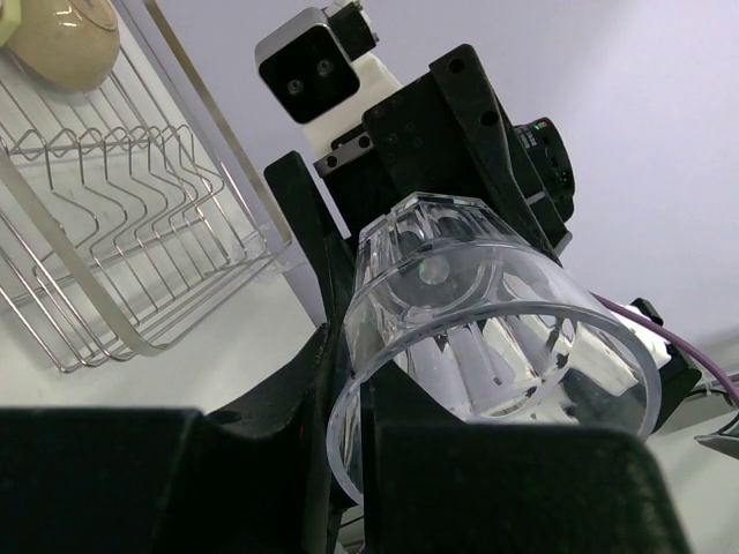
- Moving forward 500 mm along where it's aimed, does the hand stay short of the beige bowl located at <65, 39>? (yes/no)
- No
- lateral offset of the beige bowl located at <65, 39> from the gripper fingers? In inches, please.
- Left: 10.8 in
